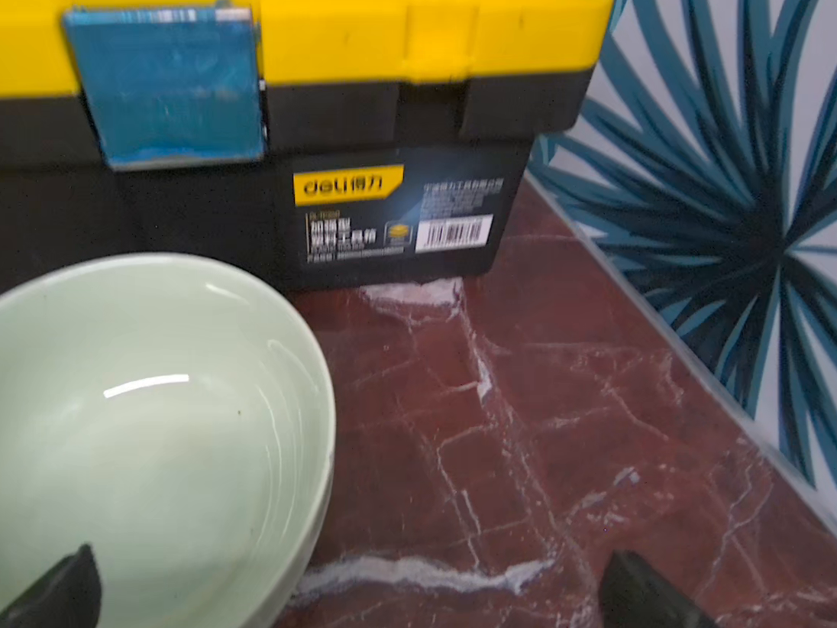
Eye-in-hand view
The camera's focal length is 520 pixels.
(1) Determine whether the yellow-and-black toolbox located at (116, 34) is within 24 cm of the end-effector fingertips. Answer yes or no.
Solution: yes
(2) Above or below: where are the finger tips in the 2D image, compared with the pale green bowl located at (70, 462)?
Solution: below
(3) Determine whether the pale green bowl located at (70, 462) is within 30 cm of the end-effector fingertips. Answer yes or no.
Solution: yes
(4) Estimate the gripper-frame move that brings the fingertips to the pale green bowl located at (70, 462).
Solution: 11.5 cm to the left / 7.6 cm down / 10.4 cm forward
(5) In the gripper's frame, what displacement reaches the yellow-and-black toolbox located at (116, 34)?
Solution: 7.8 cm to the left / 7.9 cm up / 13.7 cm forward
